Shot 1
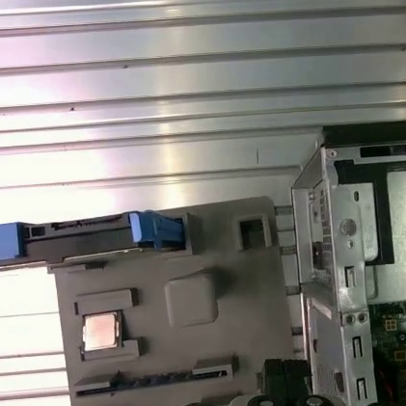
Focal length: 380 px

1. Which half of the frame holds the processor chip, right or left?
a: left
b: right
a
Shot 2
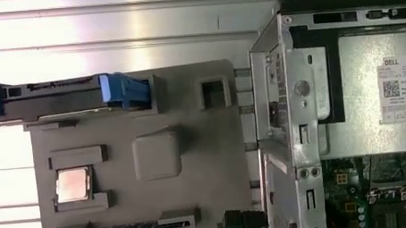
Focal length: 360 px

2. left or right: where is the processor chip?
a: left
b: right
a
